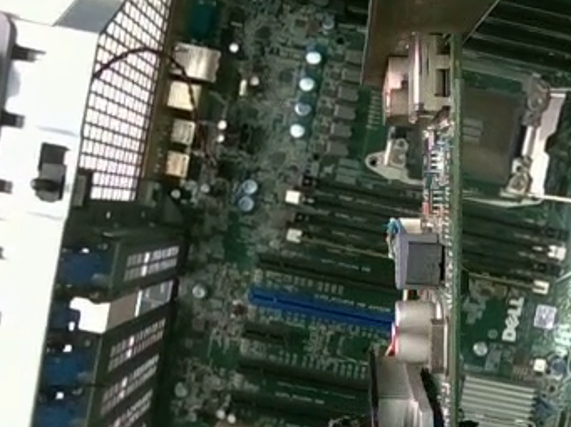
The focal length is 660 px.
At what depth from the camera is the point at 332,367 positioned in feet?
1.232

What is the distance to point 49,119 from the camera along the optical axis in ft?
0.783

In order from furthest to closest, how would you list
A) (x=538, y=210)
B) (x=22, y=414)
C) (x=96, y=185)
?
(x=538, y=210) → (x=96, y=185) → (x=22, y=414)

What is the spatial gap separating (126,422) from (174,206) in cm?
11.9

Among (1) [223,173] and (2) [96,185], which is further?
(1) [223,173]

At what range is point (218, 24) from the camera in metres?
0.382

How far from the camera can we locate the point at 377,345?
0.372 m

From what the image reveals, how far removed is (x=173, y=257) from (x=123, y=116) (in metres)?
0.088

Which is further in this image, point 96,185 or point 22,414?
point 96,185

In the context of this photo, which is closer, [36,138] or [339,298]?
[36,138]

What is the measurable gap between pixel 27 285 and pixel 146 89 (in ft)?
0.434

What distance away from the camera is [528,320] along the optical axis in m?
0.363

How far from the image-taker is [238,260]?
382mm

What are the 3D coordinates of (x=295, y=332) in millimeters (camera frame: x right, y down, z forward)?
(6, 68, 378)

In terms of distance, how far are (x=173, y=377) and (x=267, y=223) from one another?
105 mm

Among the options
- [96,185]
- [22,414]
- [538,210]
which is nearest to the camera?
[22,414]

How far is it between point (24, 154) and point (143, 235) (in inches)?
3.24

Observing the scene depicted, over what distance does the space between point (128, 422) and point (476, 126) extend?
0.244 metres

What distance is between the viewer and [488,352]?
365mm

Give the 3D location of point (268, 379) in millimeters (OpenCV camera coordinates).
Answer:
(-9, 96, 380)

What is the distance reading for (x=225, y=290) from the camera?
1.258ft

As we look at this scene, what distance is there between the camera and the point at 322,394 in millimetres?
376

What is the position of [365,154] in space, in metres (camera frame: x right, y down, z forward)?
(0.046, -0.033, 0.374)
